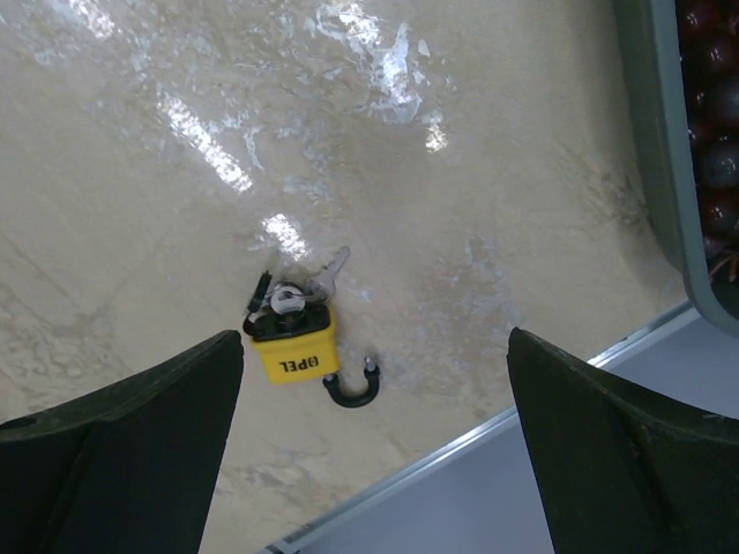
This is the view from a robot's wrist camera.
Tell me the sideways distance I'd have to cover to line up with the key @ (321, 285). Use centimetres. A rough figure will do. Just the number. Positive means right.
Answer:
-3
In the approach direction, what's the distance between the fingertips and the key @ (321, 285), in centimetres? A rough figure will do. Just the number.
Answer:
9
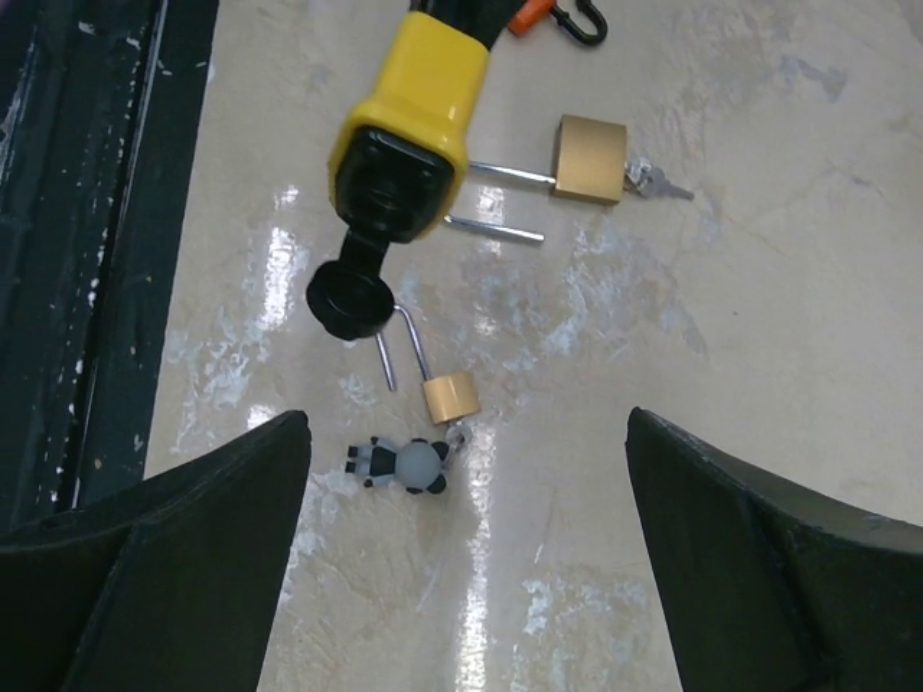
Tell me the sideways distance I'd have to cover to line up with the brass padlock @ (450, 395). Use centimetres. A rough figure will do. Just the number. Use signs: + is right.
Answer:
-1
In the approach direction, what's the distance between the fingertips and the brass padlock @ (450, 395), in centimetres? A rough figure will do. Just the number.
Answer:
11
